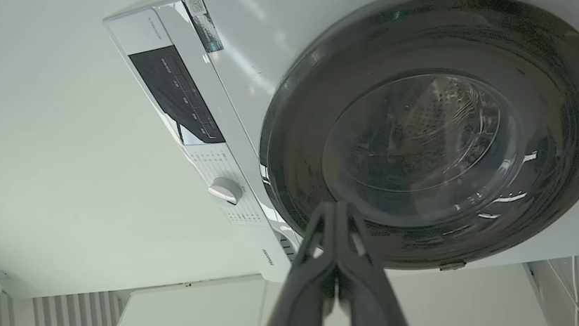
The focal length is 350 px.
Q: distance between pixel (56, 218) and pixel (123, 28) (centimeters)? Reply in plain English. ~156 cm
How much farther from the camera is pixel (147, 249) than pixel (123, 28) (centimeters)? Reply in plain English. That's about 129 cm.
Let me know the depth of pixel (56, 218). Give it in centimeters. Reply in plain English. The camera is 170 cm from pixel (56, 218).
How far from the camera would you say pixel (265, 127) is (centimeters)? Reply in plain English. Depth: 47 cm.
For this photo, is pixel (170, 154) or pixel (402, 108) closer to the camera? Reply in plain English. Pixel (402, 108) is closest.
I need the actual distance from pixel (147, 249) to pixel (440, 22), not the on-screen one. Give it in centimeters. Reply in plain English. Approximately 174 cm.
What's the depth of pixel (440, 22) in this frame (centimeters)? Reply in plain English. About 36 cm.
